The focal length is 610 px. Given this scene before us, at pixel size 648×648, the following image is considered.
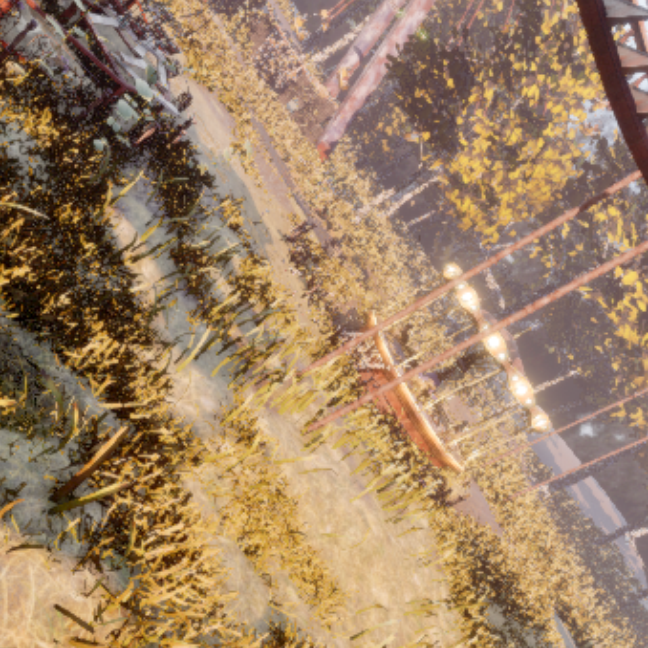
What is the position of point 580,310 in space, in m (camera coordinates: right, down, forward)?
(27.36, -0.75, 72.99)

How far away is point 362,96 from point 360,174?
3243cm

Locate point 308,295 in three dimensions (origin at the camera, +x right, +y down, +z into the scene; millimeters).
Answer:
(-789, -992, 24919)

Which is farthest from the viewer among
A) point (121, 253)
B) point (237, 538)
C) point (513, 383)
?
point (513, 383)

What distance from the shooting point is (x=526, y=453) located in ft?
254

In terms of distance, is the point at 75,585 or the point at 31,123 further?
the point at 31,123

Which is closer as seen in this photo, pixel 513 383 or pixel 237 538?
pixel 237 538

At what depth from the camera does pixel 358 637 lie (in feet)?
36.2

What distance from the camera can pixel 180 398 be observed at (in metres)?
10.1

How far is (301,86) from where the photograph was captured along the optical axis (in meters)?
53.3

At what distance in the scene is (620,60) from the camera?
1221 centimetres

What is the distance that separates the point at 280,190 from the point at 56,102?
19037 millimetres

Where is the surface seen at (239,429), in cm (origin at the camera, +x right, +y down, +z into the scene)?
(-161, 199, 1114)

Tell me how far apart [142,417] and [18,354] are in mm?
1391

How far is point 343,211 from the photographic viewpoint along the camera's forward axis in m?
44.9

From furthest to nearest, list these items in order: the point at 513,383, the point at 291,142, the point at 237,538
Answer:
the point at 291,142 > the point at 513,383 > the point at 237,538

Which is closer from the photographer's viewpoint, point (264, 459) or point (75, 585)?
point (75, 585)

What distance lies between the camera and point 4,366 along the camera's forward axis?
5.57 metres

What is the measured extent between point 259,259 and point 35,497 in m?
15.3

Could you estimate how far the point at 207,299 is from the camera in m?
14.6

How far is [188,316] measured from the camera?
12.7 metres

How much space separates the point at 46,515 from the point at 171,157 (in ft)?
44.9

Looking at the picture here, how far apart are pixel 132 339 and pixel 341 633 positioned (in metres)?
6.67
